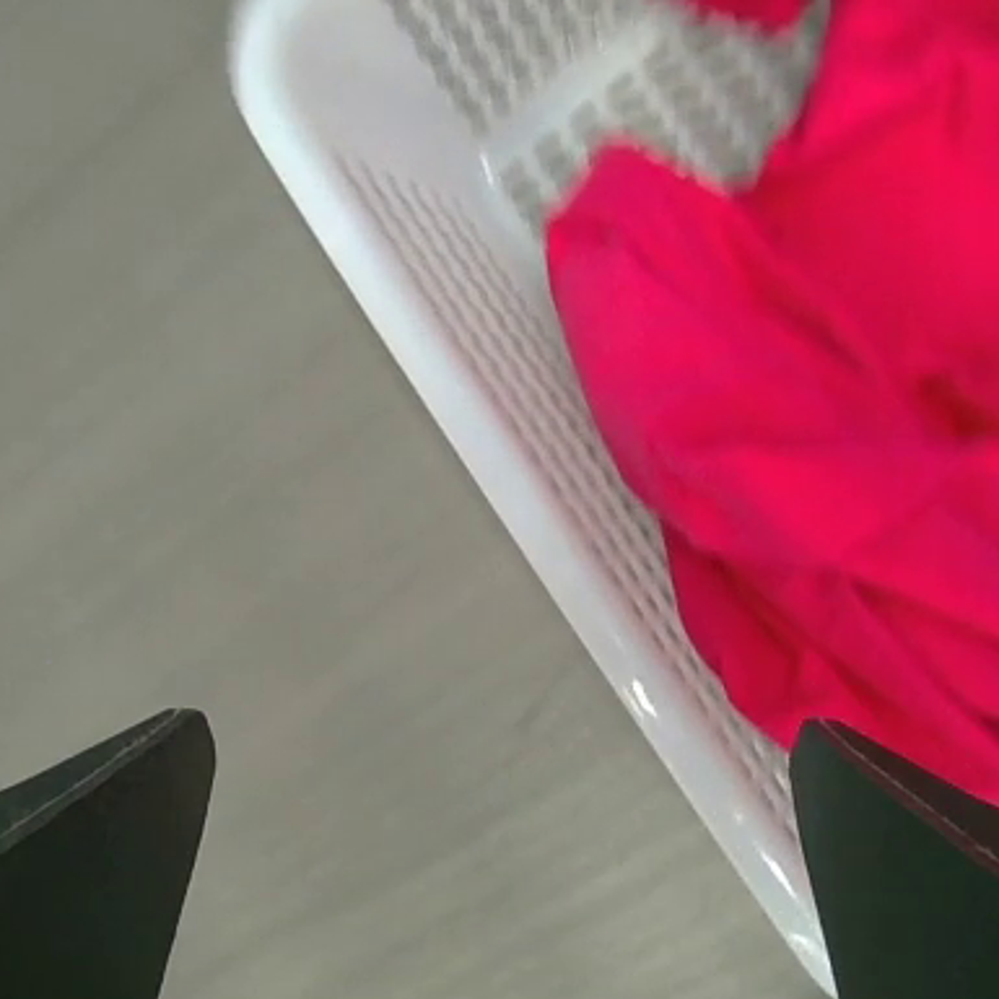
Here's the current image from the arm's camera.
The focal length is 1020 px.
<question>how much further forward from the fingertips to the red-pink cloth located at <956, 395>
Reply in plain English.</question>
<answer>16.2 centimeters or so.</answer>
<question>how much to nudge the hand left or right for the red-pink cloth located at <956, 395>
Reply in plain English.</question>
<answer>13.4 centimeters to the right, approximately.</answer>
